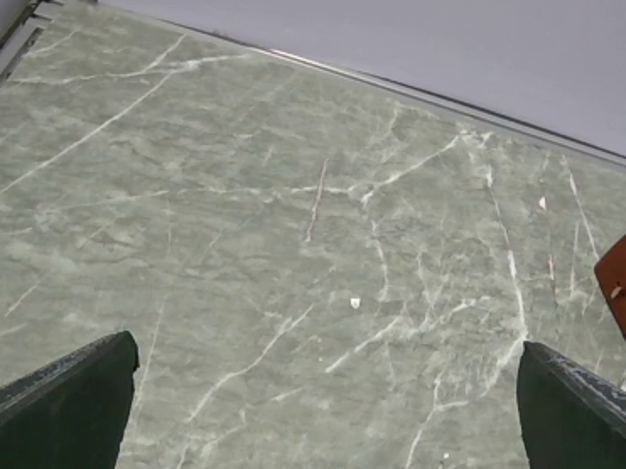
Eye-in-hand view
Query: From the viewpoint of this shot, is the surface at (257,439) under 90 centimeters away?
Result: yes
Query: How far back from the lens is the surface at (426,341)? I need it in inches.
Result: approx. 20.0 inches
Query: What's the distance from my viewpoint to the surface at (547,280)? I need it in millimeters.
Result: approx. 583 millimeters
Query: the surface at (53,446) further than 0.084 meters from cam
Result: yes
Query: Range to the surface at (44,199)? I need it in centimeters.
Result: approx. 50.9 centimeters
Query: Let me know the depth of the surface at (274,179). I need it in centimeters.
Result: approx. 58.1 centimeters
